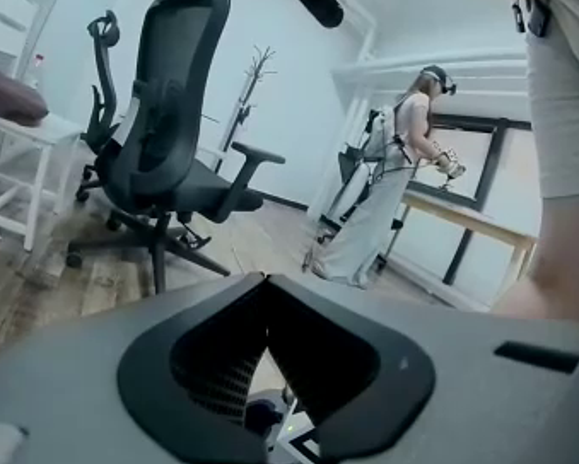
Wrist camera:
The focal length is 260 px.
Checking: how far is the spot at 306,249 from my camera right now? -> By my estimate, the spot at 306,249 is 7.4 feet from the camera.
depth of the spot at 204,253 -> Relative to the camera, the spot at 204,253 sits at a depth of 4.7 feet.
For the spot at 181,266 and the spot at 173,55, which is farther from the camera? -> Of the two, the spot at 181,266 and the spot at 173,55, the farther is the spot at 181,266.
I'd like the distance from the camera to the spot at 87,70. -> The spot at 87,70 appears at a camera distance of 5.5 feet.
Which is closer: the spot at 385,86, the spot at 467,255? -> Out of the spot at 385,86 and the spot at 467,255, closest to the camera is the spot at 467,255.
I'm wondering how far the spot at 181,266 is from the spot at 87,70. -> Measured in 3D, the distance from the spot at 87,70 to the spot at 181,266 is 7.2 feet.
